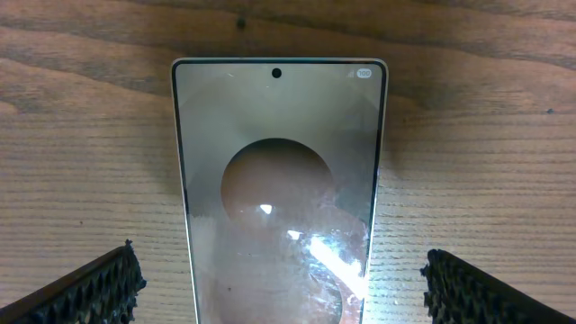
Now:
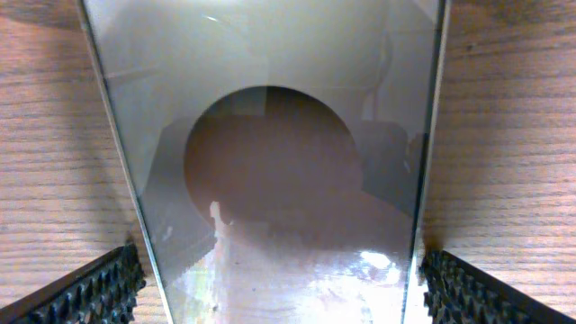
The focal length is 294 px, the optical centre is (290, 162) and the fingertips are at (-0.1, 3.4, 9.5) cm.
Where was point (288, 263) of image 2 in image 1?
[285, 256]
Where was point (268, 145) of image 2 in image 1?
[278, 174]
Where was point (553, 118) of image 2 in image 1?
[458, 166]
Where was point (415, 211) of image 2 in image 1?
[369, 221]
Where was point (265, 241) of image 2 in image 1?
[270, 239]
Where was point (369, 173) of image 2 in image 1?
[341, 195]
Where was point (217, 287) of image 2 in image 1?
[232, 272]
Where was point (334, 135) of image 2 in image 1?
[320, 169]
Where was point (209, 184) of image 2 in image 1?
[237, 198]
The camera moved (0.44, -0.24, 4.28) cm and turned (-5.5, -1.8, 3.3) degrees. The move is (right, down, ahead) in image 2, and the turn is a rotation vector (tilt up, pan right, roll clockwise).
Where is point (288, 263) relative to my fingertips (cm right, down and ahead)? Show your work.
In image 1: (285, 256)
Lens distortion: small
Corrected for the turn = (285, 256) rotated by (5.5, 1.8, -3.3) degrees = (299, 226)
Parallax in y = 226 - 263 = -37 px
Pixels from centre = 226 - 162 = 64 px
Depth = (focal length · move down - pixels from centre · move ahead) / parallax = (294 · (-0.24) - 64 · 4.28) / (-37) = (-70.56 - 273.92) / (-37) = -344.48 / (-37) = 9.3 cm
Right of the camera = (x - centre x) · depth / focal length = (288 - 290) · 9.3 / 294 = -0.1 cm
Down from the camera = (y - centre y) · depth / focal length = (263 - 162) · 9.3 / 294 = 3.2 cm
Offset = (right, down, depth) - fingertips = (-0.1, 3.2, 9.3) - (-0.1, 3.4, 9.5) = (0.0, -0.2, -0.2) cm
Between the fingers? yes
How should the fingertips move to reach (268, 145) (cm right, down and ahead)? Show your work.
In image 1: (278, 174)
Lens distortion: small
Corrected for the turn = (278, 174) rotated by (5.5, 1.8, -3.3) degrees = (287, 146)
Parallax in x = 287 - 268 = 19 px
Pixels from centre = 287 - 290 = -3 px
Depth = (focal length · move right - pixels from centre · move ahead) / parallax = (294 · 0.44 - (-3) · 4.28) / 19 = (129.36 - (-12.84)) / 19 = 142.2 / 19 = 7.5 cm
Right of the camera = (x - centre x) · depth / focal length = (268 - 290) · 7.5 / 294 = -0.6 cm
Down from the camera = (y - centre y) · depth / focal length = (145 - 162) · 7.5 / 294 = -0.4 cm
Offset = (right, down, depth) - fingertips = (-0.6, -0.4, 7.5) - (-0.1, 3.4, 9.5) = (-0.5, -3.8, -2.0) cm
Between the fingers? no
